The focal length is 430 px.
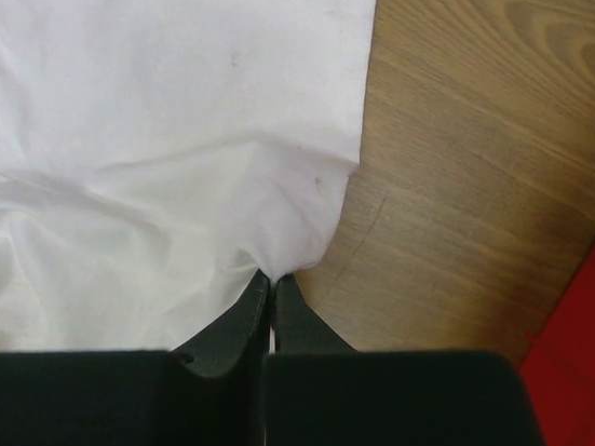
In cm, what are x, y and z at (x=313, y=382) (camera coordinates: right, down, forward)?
(0.1, 1.2, 3.2)

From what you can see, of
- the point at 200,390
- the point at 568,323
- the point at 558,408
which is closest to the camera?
the point at 200,390

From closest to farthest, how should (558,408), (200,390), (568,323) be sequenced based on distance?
(200,390) → (558,408) → (568,323)

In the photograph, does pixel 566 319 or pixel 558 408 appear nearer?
pixel 558 408

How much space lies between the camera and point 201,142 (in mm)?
198

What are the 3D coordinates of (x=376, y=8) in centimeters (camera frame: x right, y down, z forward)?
(3.6, -9.7, 19.1)

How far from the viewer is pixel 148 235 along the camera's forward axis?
20.0cm

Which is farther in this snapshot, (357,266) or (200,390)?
(357,266)

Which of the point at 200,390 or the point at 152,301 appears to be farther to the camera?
the point at 152,301

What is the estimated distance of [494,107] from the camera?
7.91 inches

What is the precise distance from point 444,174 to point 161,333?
0.519 feet

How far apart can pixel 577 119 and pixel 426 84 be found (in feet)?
0.248

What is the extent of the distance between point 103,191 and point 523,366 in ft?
0.748

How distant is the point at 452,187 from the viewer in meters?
0.208

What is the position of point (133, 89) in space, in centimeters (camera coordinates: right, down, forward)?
(-7.7, -6.2, 19.5)

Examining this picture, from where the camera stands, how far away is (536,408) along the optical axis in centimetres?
19.4

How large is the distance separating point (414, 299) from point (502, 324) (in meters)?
0.050

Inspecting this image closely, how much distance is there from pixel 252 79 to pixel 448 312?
0.153 meters

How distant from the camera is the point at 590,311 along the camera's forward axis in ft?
0.627

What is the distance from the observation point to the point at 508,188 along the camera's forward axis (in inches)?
8.22

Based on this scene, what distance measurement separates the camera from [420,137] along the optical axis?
20.3cm

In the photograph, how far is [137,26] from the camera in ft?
0.623
